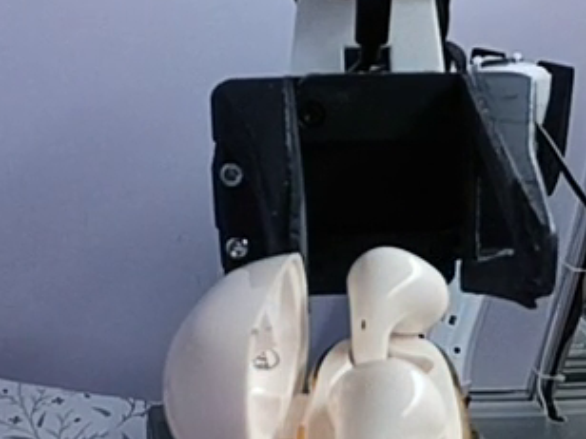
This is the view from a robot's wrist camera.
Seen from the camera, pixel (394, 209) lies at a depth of eight inches.
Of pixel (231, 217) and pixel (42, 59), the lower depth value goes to pixel (231, 217).
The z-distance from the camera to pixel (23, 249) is twenty-eight inches.
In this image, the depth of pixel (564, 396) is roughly thirty-three inches.
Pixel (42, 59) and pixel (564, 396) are thirty-one inches apart.
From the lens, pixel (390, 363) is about three inches away.
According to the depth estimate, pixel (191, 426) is three inches from the camera.
